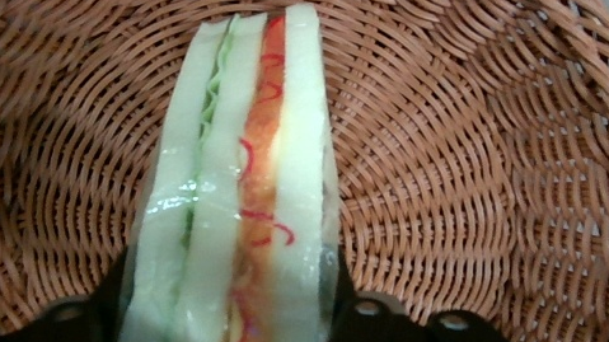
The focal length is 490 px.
- alignment offset from the tool axis to the sandwich seen at (248, 184): left: 2 mm / up: 35 mm
- the sandwich seen at (248, 184) observed depth: 143 mm
